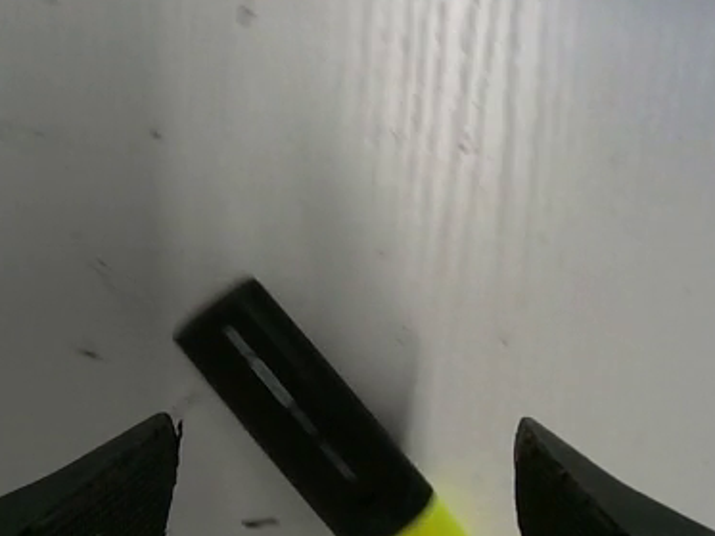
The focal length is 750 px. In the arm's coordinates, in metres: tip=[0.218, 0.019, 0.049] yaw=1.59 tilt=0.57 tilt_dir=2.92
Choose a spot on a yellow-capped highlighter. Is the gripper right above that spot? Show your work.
Yellow-capped highlighter: pixel (246, 347)
Where the gripper would land: (326, 378)
Gap right in the picture ~ -0.019 m
Gap up in the picture ~ 0.009 m
Picture right, in the arm's axes = (cos(yaw), sin(yaw)) = (cos(1.59), sin(1.59)) = (-0.019, 1.000)
Picture up, in the arm's axes = (-sin(yaw), cos(yaw)) = (-1.000, -0.019)
Move = gap right * picture right + gap up * picture up = -0.019 * (-0.019, 1.000) + 0.009 * (-1.000, -0.019) = (-0.009, -0.019) m
New position = tip + move = (0.218, 0.019) + (-0.009, -0.019) = (0.209, 0.000) m
Distance to move = sqrt((-0.009)**2 + (-0.019)**2) = 0.021 m
Lined up (within 0.02 m)? 0.021 >= 0.02, so no
